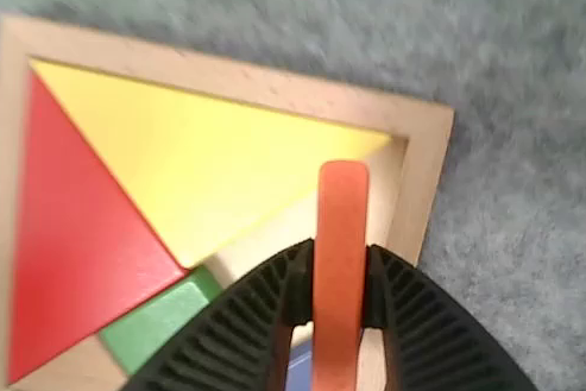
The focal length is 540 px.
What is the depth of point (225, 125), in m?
0.149
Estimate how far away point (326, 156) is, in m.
0.150
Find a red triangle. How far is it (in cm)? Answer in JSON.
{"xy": [92, 260], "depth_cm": 15.8}
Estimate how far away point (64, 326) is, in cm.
16.3
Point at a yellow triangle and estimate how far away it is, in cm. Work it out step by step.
Location: (207, 165)
Endpoints: (176, 258), (211, 98)
Span in the image = sqrt((211 - 176)^2 + (258 - 98)^2) = 164 px
Actual span ≈ 4.8 cm
Distance from the camera = focal length * actual span / span in the image = 540 * 4.8 / 164 = 15.8 cm
